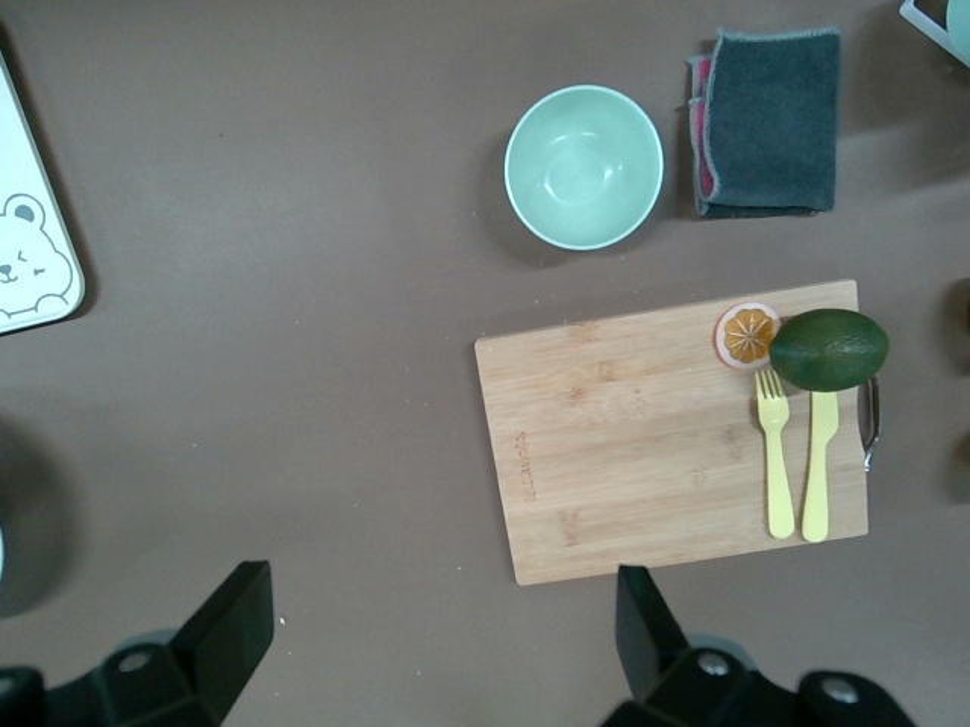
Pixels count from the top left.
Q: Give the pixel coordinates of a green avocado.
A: [829, 349]
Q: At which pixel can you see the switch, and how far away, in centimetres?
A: No switch in this image
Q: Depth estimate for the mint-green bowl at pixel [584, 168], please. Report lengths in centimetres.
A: 48.0 centimeters
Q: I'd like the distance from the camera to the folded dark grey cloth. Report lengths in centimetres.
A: 46.4 centimeters
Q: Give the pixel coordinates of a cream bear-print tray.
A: [31, 265]
